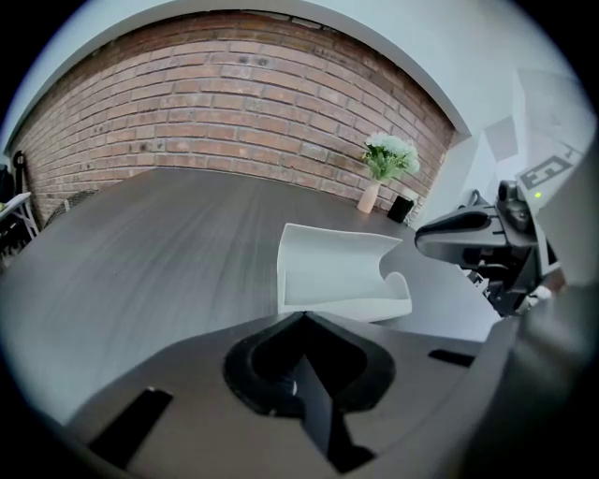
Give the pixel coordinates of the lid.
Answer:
[332, 263]

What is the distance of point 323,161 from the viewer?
527mm

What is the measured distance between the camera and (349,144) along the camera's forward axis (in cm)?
49.9

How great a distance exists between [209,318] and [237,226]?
0.15m

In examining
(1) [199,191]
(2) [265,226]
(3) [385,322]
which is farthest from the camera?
(1) [199,191]

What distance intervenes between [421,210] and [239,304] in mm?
1071

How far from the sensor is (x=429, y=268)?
290 millimetres

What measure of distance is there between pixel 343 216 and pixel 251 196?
25.4 centimetres

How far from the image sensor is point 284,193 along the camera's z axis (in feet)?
1.41

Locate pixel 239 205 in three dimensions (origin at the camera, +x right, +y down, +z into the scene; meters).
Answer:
(-0.130, -0.072, 0.278)

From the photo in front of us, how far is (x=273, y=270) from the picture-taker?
16.2cm

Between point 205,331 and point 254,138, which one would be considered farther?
point 254,138

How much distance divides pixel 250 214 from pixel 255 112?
1.397ft

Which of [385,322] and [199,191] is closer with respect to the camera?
[385,322]

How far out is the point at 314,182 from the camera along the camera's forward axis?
57.2 centimetres

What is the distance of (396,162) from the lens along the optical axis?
36.3 centimetres

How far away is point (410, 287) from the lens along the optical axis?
0.20 m

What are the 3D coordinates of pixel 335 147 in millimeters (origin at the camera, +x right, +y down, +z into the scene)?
(137, -372, 501)
